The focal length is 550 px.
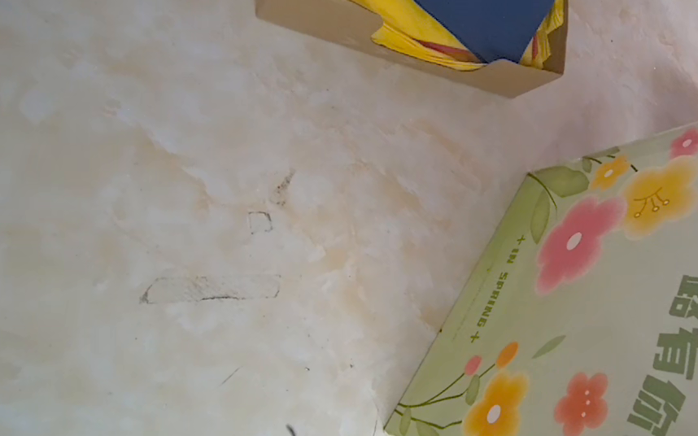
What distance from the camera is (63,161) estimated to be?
0.30 meters

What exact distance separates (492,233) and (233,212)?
185 millimetres

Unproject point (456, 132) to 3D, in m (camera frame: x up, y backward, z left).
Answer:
(0.061, -0.395, -0.082)

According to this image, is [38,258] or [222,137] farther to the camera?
[222,137]

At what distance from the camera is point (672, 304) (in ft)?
0.70

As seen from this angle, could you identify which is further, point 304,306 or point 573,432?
point 304,306

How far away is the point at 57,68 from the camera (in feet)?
0.99

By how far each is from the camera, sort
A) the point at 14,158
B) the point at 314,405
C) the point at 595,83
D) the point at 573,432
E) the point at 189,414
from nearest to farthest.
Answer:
the point at 573,432
the point at 14,158
the point at 189,414
the point at 314,405
the point at 595,83

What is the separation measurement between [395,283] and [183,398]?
0.13 m

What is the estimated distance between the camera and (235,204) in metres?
0.33

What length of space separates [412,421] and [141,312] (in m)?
0.16

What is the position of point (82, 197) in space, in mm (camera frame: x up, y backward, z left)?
(12, -303, 126)

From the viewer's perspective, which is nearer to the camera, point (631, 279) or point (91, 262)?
point (631, 279)

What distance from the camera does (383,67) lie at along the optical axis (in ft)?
1.23

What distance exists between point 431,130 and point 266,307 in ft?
0.52

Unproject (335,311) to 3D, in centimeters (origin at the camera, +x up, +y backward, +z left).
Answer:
(-5.2, -34.8, 0.4)

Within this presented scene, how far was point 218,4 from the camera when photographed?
13.17 inches

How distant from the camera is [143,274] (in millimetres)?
310

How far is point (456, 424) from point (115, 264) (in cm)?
19.0

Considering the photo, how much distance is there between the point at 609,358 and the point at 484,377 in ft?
0.28

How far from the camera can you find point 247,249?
13.01 inches

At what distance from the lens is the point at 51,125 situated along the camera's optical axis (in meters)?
0.30

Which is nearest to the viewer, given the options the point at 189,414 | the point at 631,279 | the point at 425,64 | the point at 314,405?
the point at 631,279
